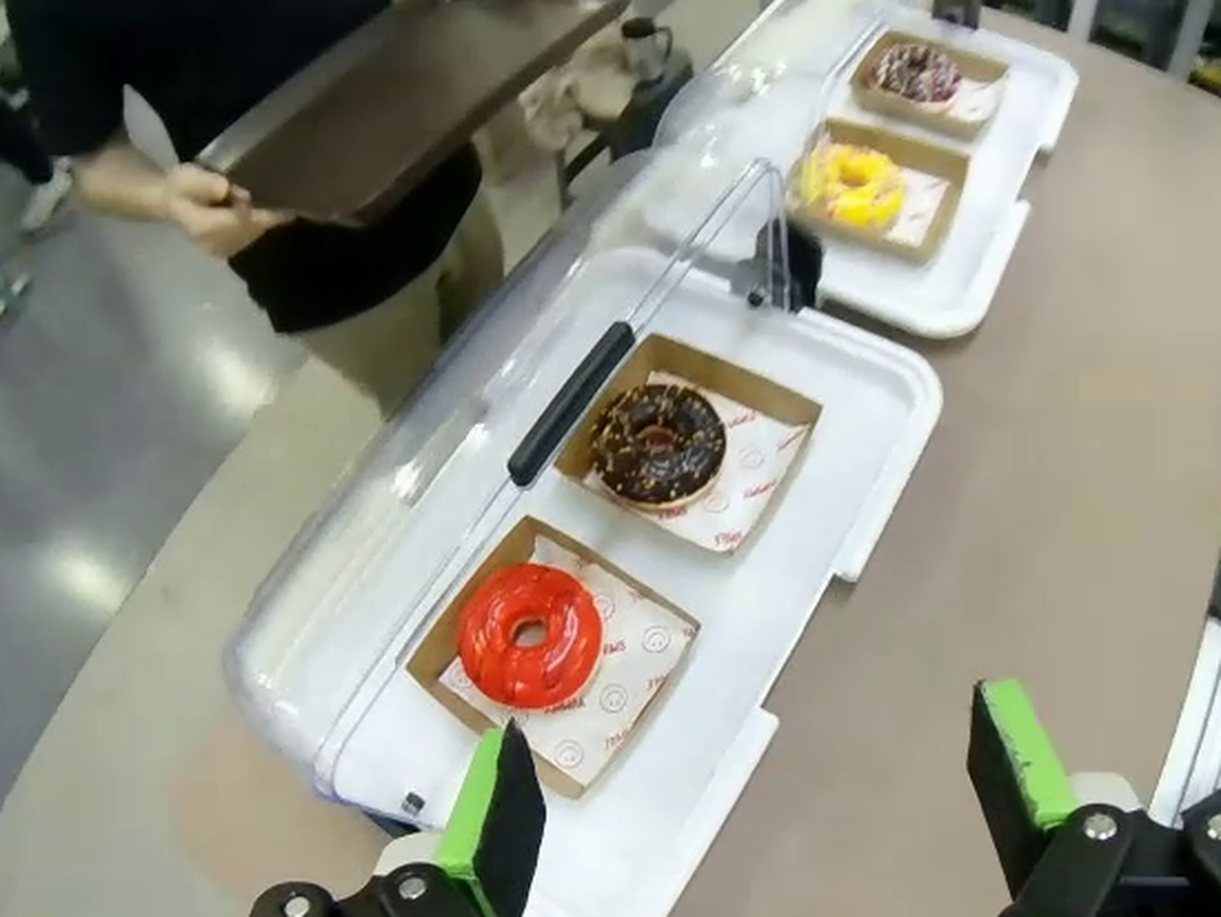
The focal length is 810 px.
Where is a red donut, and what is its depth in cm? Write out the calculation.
Position in the image: (538, 676)
Opposite edges: (529, 565), (529, 709)
Span in the image = 709 − 565 = 144 px
Physical span ≈ 9.1 cm
Distance = focal length × physical span / span in the image = 810 × 9.1 / 144 = 51.2 cm
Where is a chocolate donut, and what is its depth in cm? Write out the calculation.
Position in the image: (658, 447)
Opposite edges: (593, 446), (724, 446)
Span in the image = 724 − 593 = 131 px
Physical span ≈ 8.8 cm
Distance = focal length × physical span / span in the image = 810 × 8.8 / 131 = 54.4 cm
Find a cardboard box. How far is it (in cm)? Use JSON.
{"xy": [913, 154], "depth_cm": 67.2}
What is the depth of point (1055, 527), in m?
0.52
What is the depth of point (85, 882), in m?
1.22
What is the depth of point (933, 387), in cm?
55.0
